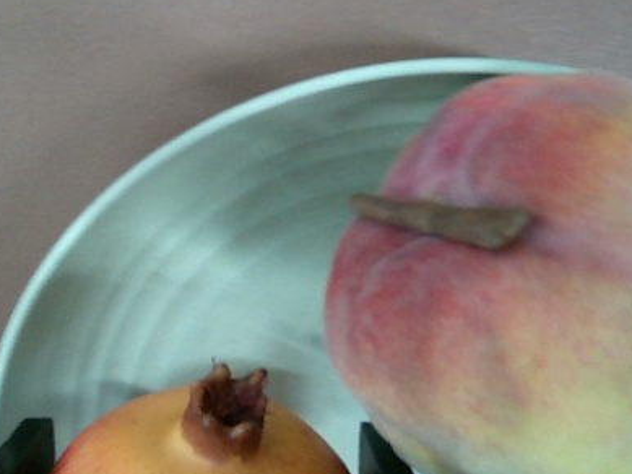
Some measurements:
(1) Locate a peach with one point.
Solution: (x=541, y=312)
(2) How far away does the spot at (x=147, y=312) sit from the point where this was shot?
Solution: 16 cm.
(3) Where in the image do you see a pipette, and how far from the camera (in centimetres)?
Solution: Pipette not found.
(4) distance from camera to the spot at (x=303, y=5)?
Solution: 15 cm.
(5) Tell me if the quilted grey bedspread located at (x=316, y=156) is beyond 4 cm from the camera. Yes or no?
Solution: Not in view.
